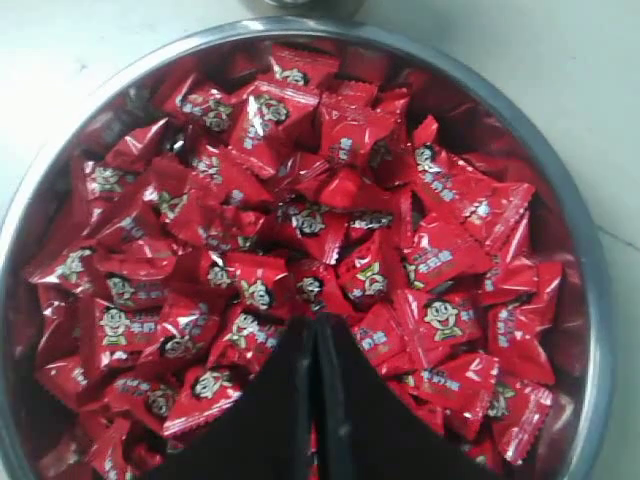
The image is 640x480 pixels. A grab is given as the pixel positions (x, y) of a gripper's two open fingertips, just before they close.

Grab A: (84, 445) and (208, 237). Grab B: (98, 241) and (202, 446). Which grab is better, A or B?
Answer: B

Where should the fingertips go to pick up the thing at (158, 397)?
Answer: [[99, 239], [218, 434]]

